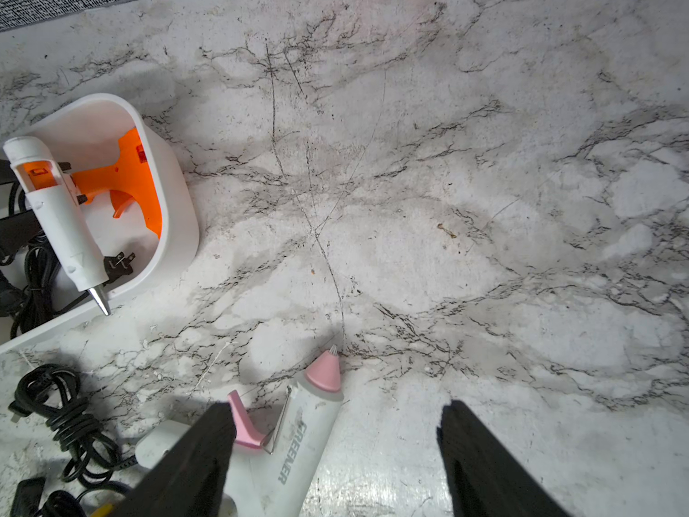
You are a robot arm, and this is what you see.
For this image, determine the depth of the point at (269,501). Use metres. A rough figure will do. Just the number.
0.23
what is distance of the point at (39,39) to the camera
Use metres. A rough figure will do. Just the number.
0.35
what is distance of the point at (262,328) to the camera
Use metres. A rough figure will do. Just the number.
0.28
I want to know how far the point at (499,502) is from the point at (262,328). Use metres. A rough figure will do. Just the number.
0.24
